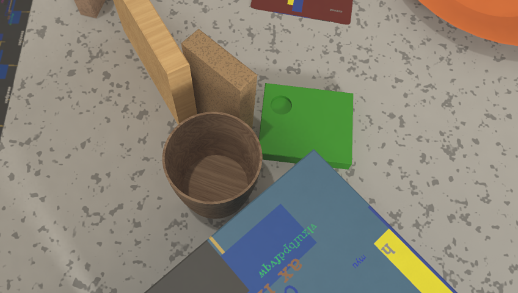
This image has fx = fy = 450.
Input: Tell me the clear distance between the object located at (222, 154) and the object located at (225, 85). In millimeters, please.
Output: 5
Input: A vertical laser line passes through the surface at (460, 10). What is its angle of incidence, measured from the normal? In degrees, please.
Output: 22
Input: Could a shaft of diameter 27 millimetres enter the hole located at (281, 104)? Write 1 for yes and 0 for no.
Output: 0
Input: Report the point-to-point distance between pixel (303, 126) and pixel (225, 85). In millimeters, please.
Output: 83
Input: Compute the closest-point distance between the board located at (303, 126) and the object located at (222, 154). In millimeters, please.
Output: 10
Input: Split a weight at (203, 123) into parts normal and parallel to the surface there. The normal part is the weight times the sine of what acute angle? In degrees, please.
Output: 3
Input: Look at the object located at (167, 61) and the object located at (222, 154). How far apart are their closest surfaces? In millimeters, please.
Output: 22
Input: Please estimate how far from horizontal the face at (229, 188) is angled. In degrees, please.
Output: 0
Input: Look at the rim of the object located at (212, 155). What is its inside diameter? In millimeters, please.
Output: 56
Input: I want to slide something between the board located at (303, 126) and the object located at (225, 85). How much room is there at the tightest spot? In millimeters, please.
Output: 6
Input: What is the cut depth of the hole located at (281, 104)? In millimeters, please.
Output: 3
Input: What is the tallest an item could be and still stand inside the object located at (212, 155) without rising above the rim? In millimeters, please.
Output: 54
